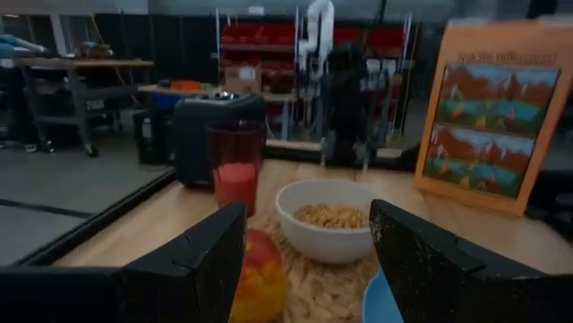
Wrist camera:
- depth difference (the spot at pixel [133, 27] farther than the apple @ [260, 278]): 4.27m
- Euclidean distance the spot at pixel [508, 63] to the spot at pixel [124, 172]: 3.09m
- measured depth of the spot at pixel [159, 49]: 4.55m
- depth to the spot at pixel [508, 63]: 0.49m
